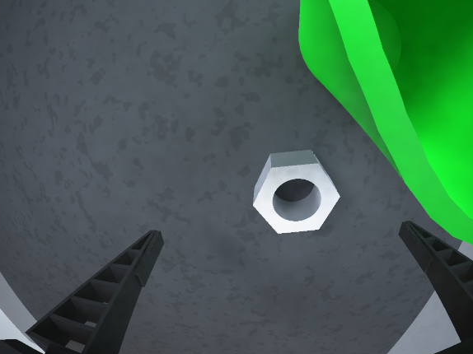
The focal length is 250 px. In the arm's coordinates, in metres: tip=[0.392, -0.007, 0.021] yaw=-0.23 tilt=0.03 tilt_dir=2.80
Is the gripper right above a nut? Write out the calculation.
Nut: pixel (303, 208)
Where the gripper would land: (285, 224)
Error right in the picture ≈ 0.009 m
Error up in the picture ≈ 0.003 m
Picture right, in the arm's axes = (cos(yaw), sin(yaw)) = (cos(-0.23), sin(-0.23)) = (0.974, -0.228)
Picture up, in the arm's axes = (-sin(yaw), cos(yaw)) = (0.228, 0.974)
Move = error right · picture right + error up · picture up = 0.009 · (0.974, -0.228) + 0.003 · (0.228, 0.974) = (0.009, 0.001) m
Goal = tip + move = (0.392, -0.007) + (0.009, 0.001) = (0.401, -0.006) m
Length of the move = √(0.009² + 0.001²) = 0.009 m
Lined up (within 0.02 m)? 0.009 < 0.02, so yes
